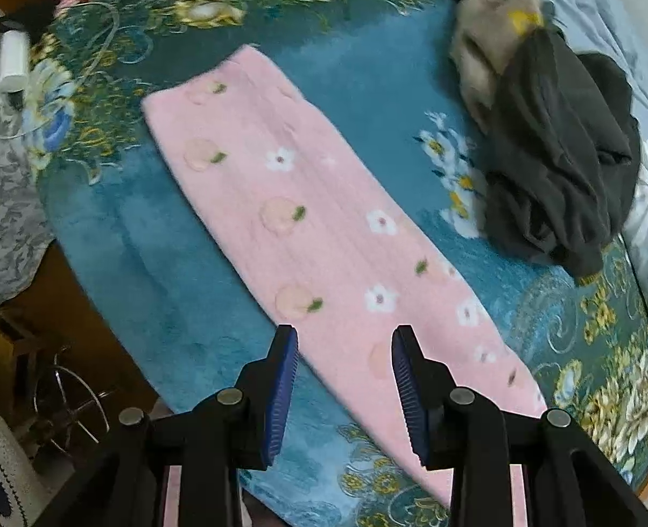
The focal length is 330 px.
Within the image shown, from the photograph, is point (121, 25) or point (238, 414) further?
point (121, 25)

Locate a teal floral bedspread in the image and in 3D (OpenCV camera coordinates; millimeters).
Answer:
(214, 273), at (-122, 12, 351)

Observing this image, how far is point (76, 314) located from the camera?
0.652 meters

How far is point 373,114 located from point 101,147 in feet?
1.205

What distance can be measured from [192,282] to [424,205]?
29.1cm

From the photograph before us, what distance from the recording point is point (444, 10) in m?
0.417

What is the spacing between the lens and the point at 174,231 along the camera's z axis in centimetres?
34.9

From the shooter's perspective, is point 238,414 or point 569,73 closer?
point 238,414

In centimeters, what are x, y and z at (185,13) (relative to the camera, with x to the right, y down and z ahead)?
(-22.7, -39.0, 37.2)

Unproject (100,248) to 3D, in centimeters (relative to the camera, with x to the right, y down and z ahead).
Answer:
(-27.4, -1.3, 33.3)

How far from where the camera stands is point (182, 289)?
0.344 metres

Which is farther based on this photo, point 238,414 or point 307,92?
point 307,92

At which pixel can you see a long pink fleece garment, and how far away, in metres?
(322,225), 0.366 metres

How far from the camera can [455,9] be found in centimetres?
42.0

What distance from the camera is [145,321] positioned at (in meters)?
0.334

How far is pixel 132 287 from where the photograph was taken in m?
0.336

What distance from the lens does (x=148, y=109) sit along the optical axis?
35.1cm

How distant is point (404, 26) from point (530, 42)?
0.202 metres

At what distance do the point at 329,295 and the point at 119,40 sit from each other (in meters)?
0.510
